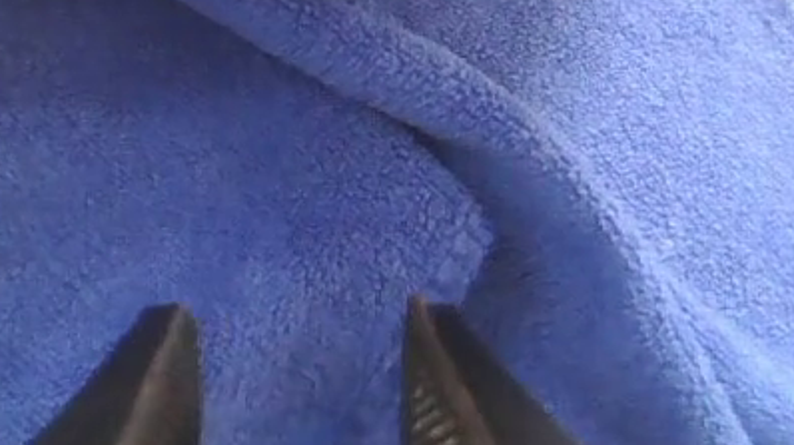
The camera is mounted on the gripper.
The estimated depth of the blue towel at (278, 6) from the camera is 16.4 cm.
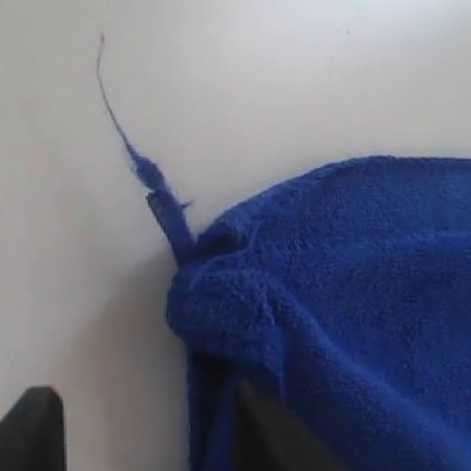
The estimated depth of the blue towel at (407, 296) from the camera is 20.7 cm.
